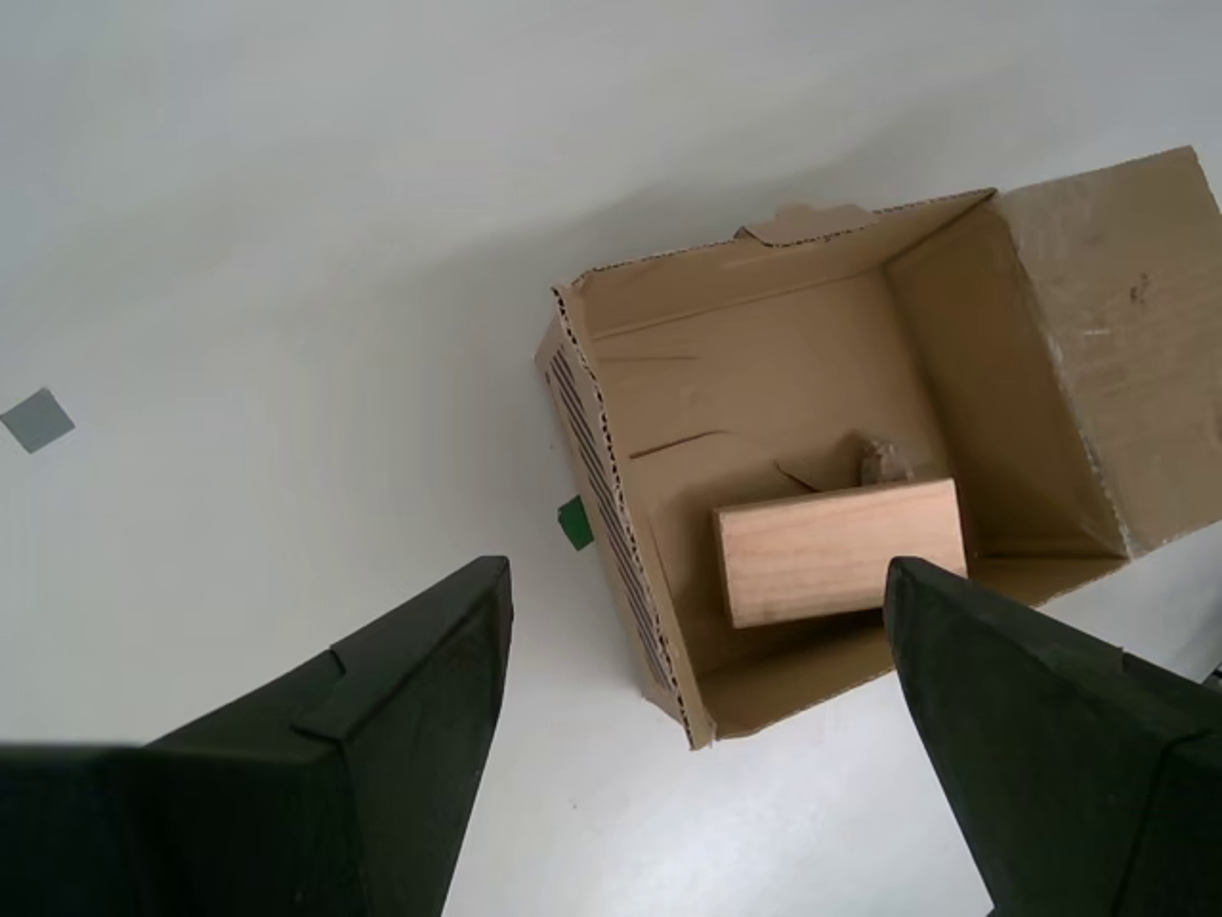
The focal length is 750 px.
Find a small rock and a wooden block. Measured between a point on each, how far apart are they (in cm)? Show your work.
Small rock: pixel (879, 461), depth ≈ 42.1 cm
Wooden block: pixel (839, 551), depth ≈ 38.1 cm
Difference in the image plane ≈ 5.7 cm
Depth difference = 42.1 − 38.1 = 4.0 cm
Straight-line distance = √(difference in the image plane² + depth difference²) = √(5.7² + 4.0²) = 7.0 cm
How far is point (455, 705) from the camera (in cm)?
8.1
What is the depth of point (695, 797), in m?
0.403
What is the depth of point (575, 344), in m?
0.235
